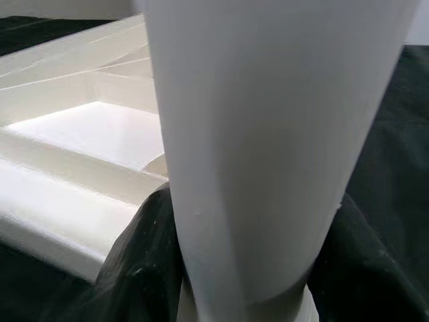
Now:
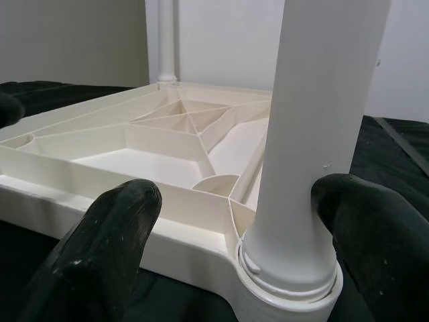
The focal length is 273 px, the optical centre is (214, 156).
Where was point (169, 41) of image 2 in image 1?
out of view
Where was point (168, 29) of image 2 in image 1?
out of view
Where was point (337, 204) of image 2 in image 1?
on the gripper
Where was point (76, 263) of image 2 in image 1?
on the gripper
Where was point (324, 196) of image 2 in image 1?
on the gripper
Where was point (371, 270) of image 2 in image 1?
on the gripper
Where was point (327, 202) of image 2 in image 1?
on the gripper
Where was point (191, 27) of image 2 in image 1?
out of view
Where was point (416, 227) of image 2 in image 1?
on the gripper
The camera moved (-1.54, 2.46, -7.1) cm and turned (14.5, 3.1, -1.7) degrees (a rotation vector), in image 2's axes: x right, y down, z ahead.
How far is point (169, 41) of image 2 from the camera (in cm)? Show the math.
In image 1: out of view, so can't triangulate
Estimated depth ≈ 58.7 cm
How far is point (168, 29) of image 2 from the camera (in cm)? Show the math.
In image 1: out of view, so can't triangulate
Estimated depth ≈ 57.8 cm
